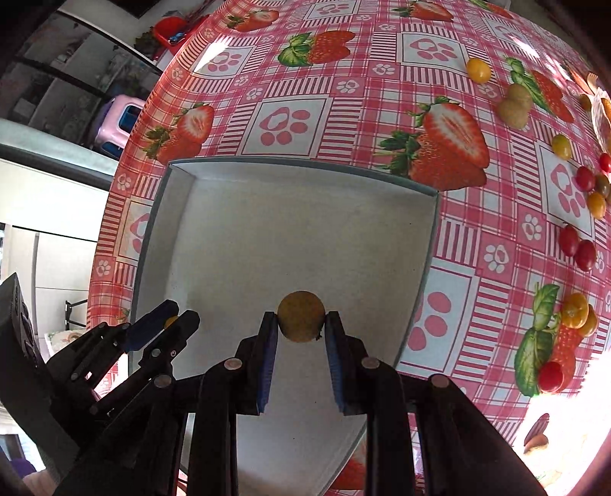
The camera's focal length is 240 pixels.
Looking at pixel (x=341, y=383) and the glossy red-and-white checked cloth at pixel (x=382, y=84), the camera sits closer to pixel (x=341, y=383).
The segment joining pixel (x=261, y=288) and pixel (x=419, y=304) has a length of 4 inches.
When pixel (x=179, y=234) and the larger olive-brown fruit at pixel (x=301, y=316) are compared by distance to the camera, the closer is the larger olive-brown fruit at pixel (x=301, y=316).
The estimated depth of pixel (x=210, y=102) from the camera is 8 inches.
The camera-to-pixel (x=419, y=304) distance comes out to 4 inches.
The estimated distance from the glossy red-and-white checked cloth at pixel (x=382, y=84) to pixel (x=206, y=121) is 7 inches.
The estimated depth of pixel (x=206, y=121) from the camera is 8 inches.
